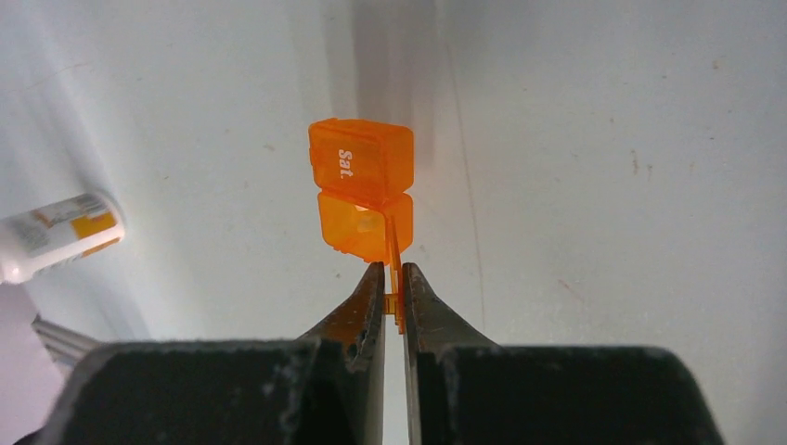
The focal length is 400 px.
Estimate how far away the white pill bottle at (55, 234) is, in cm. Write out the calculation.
Actual size ≈ 4.9 cm
Edges: (46, 205), (65, 263)
Size in pixels = √((65 - 46)² + (263 - 205)²) = 61 px
Distance = focal length × actual size / size in pixels = 400 × 4.9 / 61 = 32.1 cm
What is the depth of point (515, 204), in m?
0.179
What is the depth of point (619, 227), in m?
0.162
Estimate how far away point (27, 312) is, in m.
0.604
